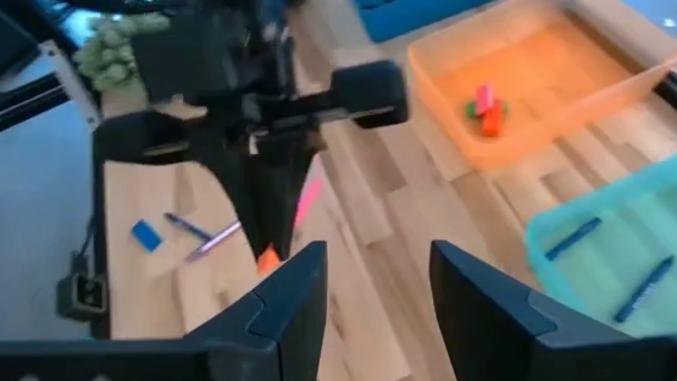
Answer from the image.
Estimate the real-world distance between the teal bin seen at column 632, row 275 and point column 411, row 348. about 23.0 centimetres
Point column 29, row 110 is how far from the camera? about 72.6 centimetres
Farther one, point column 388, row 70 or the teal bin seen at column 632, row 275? the teal bin seen at column 632, row 275
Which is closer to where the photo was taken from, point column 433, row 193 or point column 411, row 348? point column 411, row 348
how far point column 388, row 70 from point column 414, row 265 about 26.3 centimetres
